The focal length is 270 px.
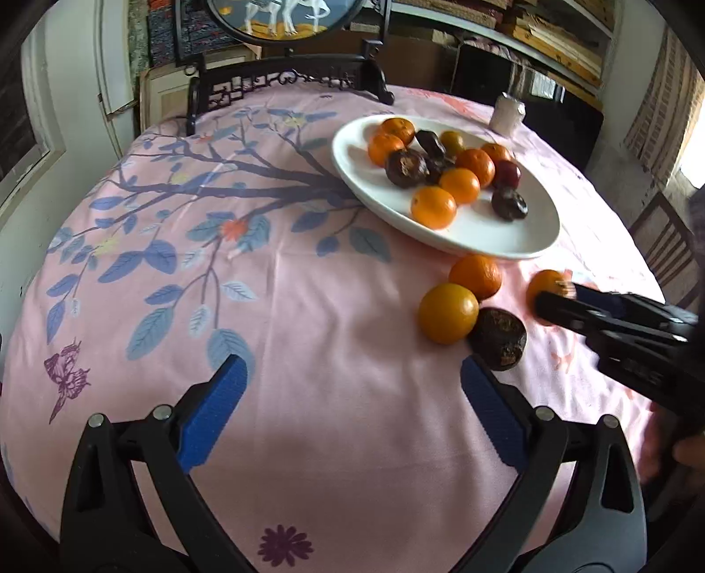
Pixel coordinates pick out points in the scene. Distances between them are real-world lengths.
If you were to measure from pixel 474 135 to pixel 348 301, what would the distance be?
30.9 centimetres

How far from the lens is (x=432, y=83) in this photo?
93.2 centimetres

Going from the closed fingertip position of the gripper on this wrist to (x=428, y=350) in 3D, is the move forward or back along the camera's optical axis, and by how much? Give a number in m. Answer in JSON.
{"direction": "forward", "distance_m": 0.028}

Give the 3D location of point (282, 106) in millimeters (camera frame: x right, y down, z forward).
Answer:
(-120, -296, 386)

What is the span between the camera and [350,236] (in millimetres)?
210

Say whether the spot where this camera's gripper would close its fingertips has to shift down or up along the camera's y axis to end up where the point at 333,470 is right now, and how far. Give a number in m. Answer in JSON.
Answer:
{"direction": "down", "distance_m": 0.062}

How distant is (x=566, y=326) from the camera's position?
123 millimetres

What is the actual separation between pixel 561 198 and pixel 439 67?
981mm

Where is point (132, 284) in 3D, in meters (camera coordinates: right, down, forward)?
(-0.173, 0.004, 0.161)

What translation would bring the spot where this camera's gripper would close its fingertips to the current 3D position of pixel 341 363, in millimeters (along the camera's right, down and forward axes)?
(-6, 13, 19)

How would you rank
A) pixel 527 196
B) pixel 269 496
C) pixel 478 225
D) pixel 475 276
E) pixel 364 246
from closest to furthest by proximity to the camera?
pixel 269 496 → pixel 475 276 → pixel 364 246 → pixel 478 225 → pixel 527 196

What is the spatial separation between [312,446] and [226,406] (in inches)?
2.20

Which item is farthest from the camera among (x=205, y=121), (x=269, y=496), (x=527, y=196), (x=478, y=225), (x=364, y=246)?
(x=205, y=121)

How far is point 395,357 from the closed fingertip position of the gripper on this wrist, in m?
0.037

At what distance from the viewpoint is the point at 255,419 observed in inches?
4.85

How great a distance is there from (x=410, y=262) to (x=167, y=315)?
0.179 meters

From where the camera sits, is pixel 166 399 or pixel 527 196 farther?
pixel 527 196

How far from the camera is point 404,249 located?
20.6 cm

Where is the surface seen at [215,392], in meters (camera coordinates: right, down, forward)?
(-0.049, 0.040, 0.081)

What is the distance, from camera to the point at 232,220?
0.210 m

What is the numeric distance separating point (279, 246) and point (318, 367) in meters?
0.096

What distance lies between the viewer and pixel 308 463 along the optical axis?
113 millimetres

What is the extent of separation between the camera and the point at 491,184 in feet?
0.918

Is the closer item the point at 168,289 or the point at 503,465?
the point at 503,465

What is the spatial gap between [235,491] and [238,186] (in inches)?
9.99

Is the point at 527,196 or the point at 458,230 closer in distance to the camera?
the point at 458,230

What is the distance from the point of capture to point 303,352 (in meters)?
0.151
